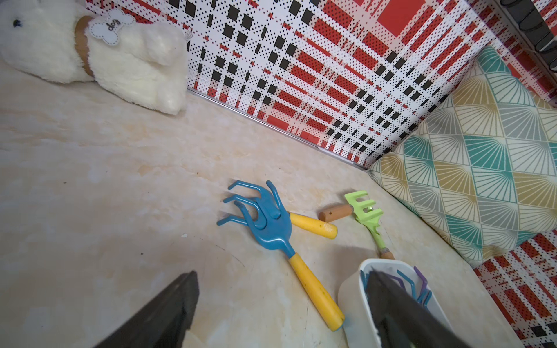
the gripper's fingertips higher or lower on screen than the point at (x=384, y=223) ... Lower
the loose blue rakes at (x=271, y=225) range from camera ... 29.9 centimetres
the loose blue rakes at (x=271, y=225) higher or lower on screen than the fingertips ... Higher
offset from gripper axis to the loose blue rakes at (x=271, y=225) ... Left by 1.5 centimetres; down by 11.5 centimetres
